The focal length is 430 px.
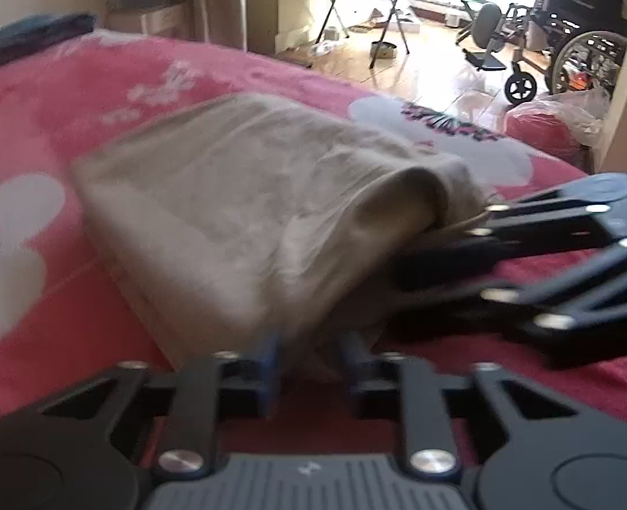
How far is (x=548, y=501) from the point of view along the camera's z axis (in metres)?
0.045

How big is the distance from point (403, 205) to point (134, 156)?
20.0cm

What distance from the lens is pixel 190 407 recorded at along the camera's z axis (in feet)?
0.247

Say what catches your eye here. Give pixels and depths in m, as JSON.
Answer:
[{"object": "wheelchair", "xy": [573, 34], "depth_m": 1.248}, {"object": "pink flowered bed", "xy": [17, 131], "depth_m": 0.384}]

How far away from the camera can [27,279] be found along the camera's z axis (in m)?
0.244

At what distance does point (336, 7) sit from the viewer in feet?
6.711

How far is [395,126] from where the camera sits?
15.58 inches

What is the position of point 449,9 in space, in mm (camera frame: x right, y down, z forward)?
(978, -1728, 2495)

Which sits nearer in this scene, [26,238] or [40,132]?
[26,238]

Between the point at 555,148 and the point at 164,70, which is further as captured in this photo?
the point at 555,148

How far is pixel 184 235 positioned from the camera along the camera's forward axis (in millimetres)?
215

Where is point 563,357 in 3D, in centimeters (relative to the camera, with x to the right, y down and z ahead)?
(7.6, 3.2, 10.9)

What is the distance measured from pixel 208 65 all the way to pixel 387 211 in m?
0.434

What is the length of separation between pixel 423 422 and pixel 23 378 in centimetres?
22.6

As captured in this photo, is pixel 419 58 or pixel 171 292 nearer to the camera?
pixel 171 292

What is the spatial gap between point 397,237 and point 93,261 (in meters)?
0.209

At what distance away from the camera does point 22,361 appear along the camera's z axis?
19.9 cm

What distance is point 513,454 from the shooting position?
0.188ft
